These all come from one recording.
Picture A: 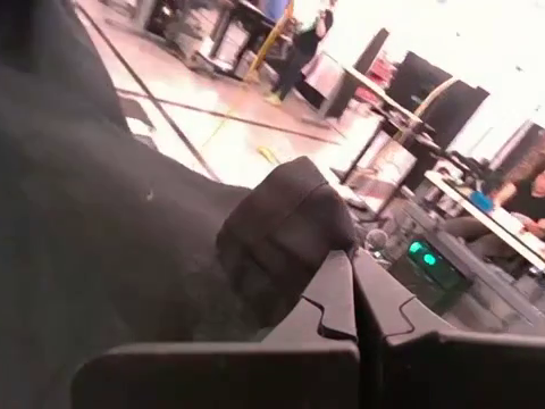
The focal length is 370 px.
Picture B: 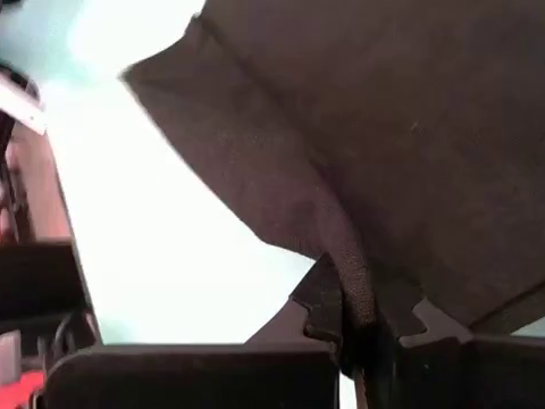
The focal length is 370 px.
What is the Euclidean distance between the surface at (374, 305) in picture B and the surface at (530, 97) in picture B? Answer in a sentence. My estimate is 0.09 m.
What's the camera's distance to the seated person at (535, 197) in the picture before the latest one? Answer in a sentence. It's roughly 3.14 m from the lens.
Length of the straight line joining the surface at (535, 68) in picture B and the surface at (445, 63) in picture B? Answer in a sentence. That's roughly 0.03 m.
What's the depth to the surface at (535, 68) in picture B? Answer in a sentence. The depth is 0.11 m.
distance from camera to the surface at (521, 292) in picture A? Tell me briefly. Around 2.54 m.
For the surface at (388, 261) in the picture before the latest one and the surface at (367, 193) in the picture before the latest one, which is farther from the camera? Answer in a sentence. That would be the surface at (367, 193) in the picture before the latest one.
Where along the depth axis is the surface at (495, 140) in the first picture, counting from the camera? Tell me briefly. Maybe 3.36 m.
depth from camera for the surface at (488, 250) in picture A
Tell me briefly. Maybe 2.77 m.
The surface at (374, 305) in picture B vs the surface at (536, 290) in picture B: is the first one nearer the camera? Yep.
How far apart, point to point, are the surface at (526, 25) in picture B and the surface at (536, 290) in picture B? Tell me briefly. Straight line: 0.09 m.
